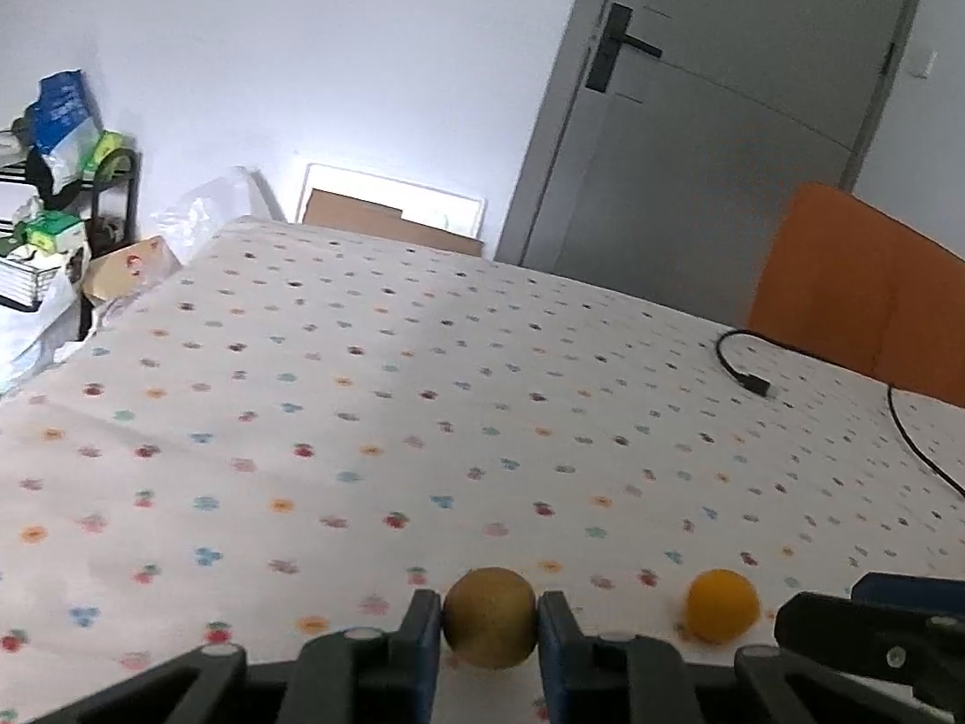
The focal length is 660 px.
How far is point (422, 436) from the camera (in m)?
0.26
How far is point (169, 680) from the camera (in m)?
0.08
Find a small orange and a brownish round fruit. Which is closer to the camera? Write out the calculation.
Small orange: pixel (723, 604), depth ≈ 19.8 cm
Brownish round fruit: pixel (488, 612), depth ≈ 14.3 cm
Comparison: 14.3 < 19.8
Answer: brownish round fruit
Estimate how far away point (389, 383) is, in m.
0.28
